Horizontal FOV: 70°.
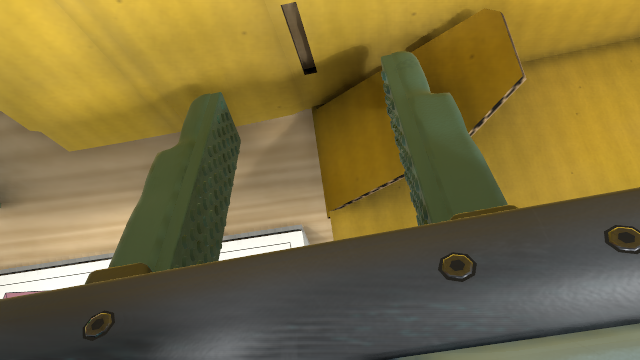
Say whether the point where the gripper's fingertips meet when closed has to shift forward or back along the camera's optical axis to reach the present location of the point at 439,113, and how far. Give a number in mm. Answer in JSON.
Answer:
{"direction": "back", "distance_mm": 41}

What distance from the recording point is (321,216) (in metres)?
0.305

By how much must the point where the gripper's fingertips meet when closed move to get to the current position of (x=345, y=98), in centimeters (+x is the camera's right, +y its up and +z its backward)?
(1.4, 0.5, -2.4)

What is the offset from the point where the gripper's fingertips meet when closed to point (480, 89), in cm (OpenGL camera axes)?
(5.2, 0.1, 1.3)

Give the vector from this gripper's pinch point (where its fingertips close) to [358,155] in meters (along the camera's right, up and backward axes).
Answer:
(0.018, -0.017, -0.014)

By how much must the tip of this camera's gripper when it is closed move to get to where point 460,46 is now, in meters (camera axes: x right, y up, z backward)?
(0.048, 0.016, 0.006)

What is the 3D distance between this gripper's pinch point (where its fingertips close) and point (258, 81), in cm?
2.7

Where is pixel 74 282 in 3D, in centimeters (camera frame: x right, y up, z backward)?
(-16.8, -7.0, -31.7)

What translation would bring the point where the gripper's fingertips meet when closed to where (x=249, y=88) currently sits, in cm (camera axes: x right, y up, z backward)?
(-2.2, 0.8, -2.0)

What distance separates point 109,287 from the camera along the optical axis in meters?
0.071

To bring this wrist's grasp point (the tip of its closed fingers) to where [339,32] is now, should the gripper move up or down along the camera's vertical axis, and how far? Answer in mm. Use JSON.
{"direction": "up", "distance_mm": 22}

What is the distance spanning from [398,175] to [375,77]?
0.039 metres

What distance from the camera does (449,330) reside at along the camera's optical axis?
53 millimetres

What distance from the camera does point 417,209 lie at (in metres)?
0.102

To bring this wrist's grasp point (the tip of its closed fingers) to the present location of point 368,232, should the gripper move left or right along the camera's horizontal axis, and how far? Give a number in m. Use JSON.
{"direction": "right", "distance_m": 0.022}

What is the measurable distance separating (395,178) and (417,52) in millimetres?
43

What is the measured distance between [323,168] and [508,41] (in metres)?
0.077

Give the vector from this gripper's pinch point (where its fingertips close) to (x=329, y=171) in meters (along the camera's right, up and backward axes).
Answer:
(0.008, -0.023, -0.023)

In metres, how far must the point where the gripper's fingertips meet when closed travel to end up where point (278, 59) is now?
0.020

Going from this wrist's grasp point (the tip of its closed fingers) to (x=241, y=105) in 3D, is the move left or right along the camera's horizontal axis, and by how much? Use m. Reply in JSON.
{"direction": "left", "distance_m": 0.026}
